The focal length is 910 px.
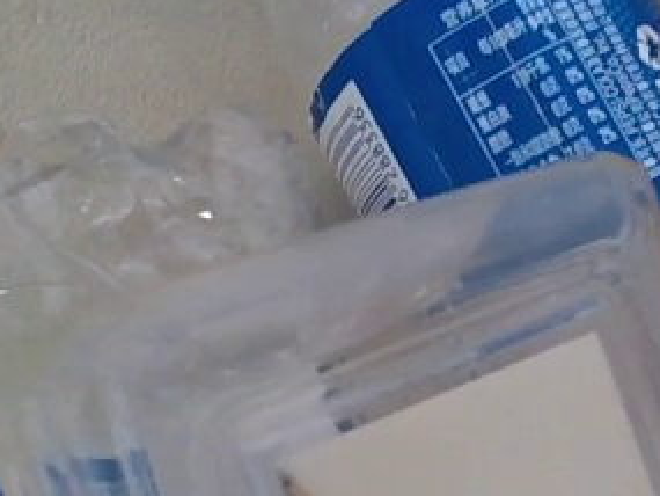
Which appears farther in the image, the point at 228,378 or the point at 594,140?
the point at 594,140

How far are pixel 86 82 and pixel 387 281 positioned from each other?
127 millimetres

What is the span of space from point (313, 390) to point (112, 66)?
13.1cm

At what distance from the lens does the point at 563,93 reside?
117mm

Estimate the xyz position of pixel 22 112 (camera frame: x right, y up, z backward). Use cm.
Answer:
(-5.5, 2.4, -17.3)

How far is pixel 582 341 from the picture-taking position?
0.202ft

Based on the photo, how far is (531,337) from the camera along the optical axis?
0.198 ft

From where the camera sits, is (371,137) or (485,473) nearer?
(485,473)

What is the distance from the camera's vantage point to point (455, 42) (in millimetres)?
121

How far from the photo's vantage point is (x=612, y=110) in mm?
117

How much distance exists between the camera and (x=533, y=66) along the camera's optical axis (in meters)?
0.118

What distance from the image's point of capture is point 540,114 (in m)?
0.117

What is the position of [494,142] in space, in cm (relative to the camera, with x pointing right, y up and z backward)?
(2.1, 1.4, -11.8)

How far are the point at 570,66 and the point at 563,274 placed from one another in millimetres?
62

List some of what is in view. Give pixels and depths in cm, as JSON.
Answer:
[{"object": "blue-labelled bottle", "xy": [533, 54], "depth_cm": 11.8}]

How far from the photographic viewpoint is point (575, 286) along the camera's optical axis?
6.3 cm

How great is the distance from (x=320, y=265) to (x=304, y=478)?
0.015 meters
